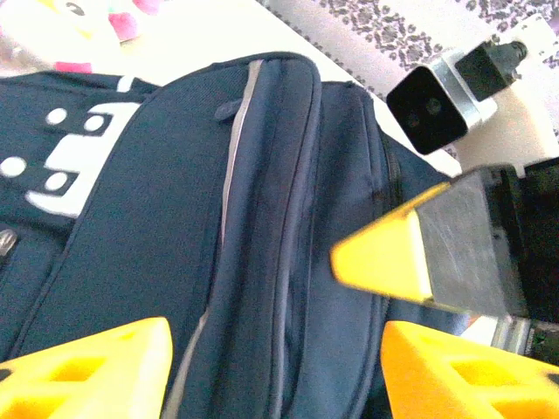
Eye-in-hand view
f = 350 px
1. From the camera, how far is the blue fabric at [262, 262]?
Approximately 14.2 centimetres.
2. How much more remote from the camera is the spot at pixel [76, 223] than the spot at pixel [137, 338]?
by 14.0 centimetres
3. What depth would a depth sensor at the camera report for the spot at pixel [549, 171]?
Looks like 14.1 centimetres.
4. Is the spot at pixel [141, 85] at less than 50 centimetres from the camera?
yep
5. Does the spot at pixel [168, 51] or the spot at pixel [76, 374] sit farther from the camera?
I'd go with the spot at pixel [168, 51].
